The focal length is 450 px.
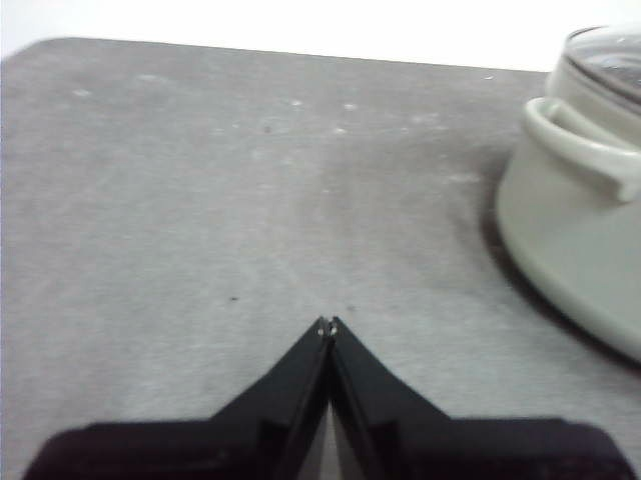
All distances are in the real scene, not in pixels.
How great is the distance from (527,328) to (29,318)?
288 mm

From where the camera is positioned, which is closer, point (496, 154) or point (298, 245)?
point (298, 245)

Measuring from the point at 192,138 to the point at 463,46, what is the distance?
0.467 m

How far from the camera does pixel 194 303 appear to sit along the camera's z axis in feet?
0.892

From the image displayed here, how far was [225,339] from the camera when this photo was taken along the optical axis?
25.3cm

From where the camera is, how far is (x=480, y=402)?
23.6cm

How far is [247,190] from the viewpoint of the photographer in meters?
0.374

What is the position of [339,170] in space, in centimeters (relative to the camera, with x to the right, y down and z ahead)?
(1.0, -6.4, 41.4)

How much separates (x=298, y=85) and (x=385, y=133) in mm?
156

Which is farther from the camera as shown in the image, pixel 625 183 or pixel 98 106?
pixel 98 106

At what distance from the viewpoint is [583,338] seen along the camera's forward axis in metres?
0.277

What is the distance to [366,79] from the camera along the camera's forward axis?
61.7 cm

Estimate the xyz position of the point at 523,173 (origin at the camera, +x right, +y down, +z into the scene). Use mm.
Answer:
(118, -41, 277)

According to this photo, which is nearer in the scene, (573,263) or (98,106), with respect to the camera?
(573,263)

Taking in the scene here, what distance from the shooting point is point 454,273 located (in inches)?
12.41

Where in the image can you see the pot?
(576, 230)

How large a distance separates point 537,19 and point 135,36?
1.932ft

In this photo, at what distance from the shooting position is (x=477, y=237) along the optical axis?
0.351 meters
